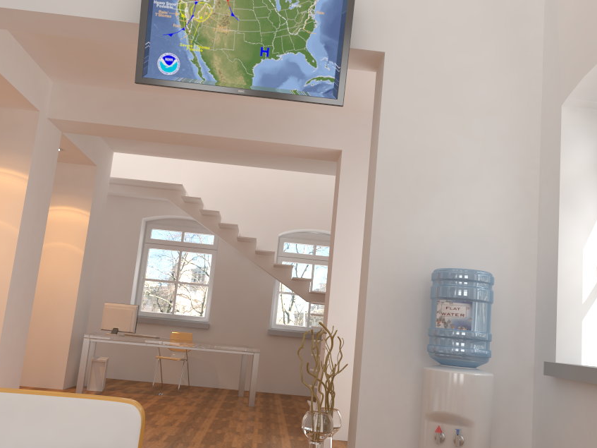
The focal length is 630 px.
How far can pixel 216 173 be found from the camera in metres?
10.7

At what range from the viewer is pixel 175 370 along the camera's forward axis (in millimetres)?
10104

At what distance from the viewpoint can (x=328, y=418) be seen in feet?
12.8

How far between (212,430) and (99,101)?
360 centimetres

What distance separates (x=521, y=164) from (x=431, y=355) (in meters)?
1.49

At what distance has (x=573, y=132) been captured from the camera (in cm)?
398

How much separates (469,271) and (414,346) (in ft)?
2.16

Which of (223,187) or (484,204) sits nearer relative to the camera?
(484,204)

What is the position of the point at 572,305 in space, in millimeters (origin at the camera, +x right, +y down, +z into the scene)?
(1673, 499, 3798)

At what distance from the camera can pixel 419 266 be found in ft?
13.4

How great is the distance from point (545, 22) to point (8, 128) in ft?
16.8

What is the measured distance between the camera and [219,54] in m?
4.13

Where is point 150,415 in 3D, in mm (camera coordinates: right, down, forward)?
(-1585, 2046, 6726)

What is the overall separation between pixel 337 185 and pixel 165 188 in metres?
3.86

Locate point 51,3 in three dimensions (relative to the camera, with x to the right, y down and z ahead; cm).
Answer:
(-168, -150, 425)

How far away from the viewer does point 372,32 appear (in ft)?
14.3

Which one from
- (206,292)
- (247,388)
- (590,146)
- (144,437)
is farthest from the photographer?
(206,292)

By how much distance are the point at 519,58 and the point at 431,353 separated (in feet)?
7.14

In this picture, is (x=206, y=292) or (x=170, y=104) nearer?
(x=170, y=104)

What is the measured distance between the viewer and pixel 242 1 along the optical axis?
4.10 metres

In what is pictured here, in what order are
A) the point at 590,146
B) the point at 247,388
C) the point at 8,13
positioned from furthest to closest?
1. the point at 247,388
2. the point at 8,13
3. the point at 590,146

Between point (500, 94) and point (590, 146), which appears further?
point (500, 94)

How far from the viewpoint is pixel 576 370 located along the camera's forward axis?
3353 millimetres
